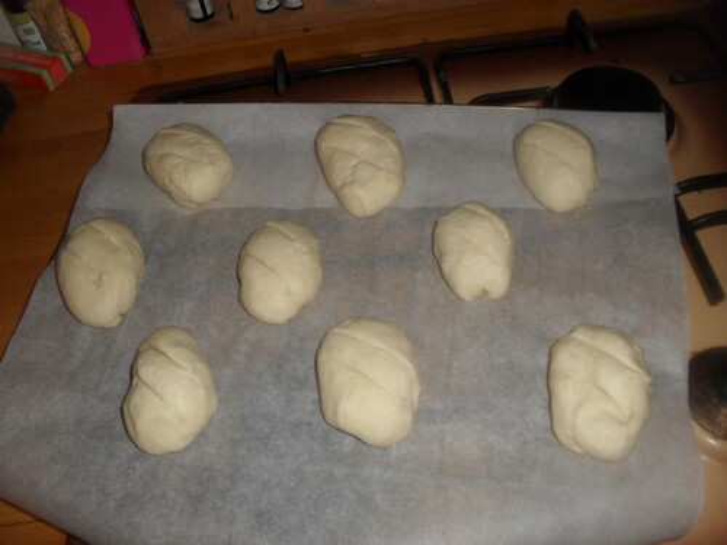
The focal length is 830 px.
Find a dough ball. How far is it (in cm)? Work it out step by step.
Pixel: (598, 391)
Edge pixels: (592, 326), (604, 459)
Span in pixels = sqrt((604 - 592)^2 + (459 - 326)^2) = 134 px
Actual span ≈ 8.0 cm
Depth = focal length * actual span / span in pixels = 830 * 8.0 / 134 = 49.6 cm
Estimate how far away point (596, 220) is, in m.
0.57
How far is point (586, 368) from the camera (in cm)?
50.2
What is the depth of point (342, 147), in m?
0.59
